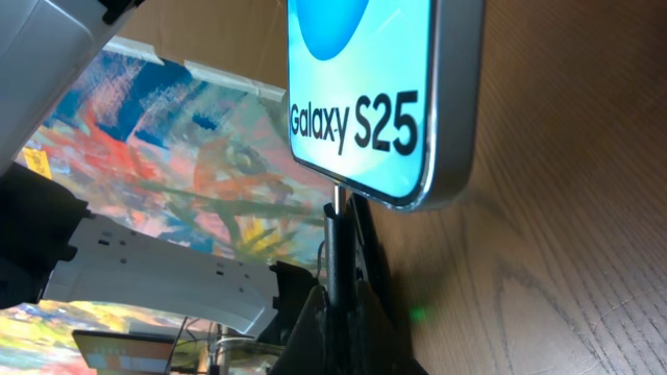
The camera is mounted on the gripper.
Relative to the camera, the charger at pixel (334, 240) sits at a depth of 85 mm.
Measured from the camera, the surface at (41, 235) is 266 mm away.
For the surface at (611, 100) versus the surface at (218, 194), closer to the camera is the surface at (611, 100).
The distance between the camera and the surface at (578, 207) comes out to 249 mm.
Of the surface at (560, 32) and the surface at (314, 161), the one nearer the lens is the surface at (314, 161).
